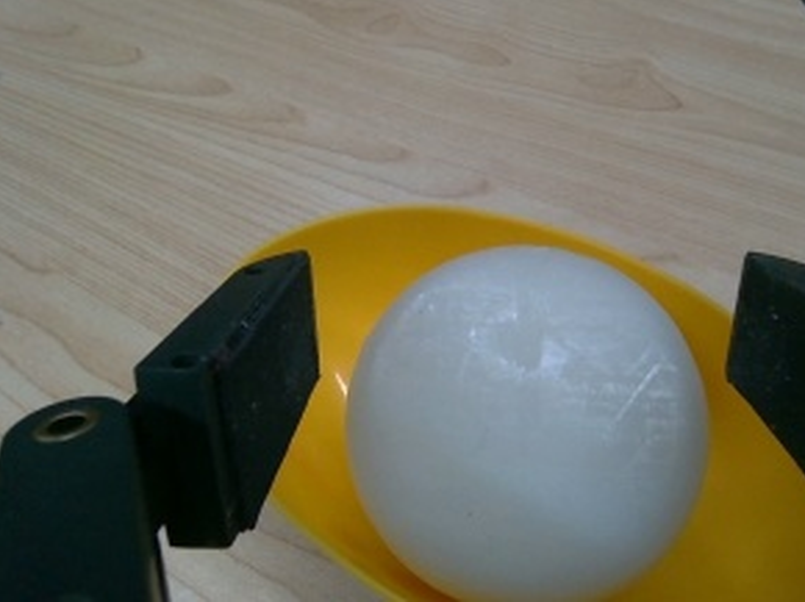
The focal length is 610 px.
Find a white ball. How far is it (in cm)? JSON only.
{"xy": [528, 414], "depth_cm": 9.8}
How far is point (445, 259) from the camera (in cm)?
14.2
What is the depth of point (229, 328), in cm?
7.3
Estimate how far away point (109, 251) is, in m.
0.206
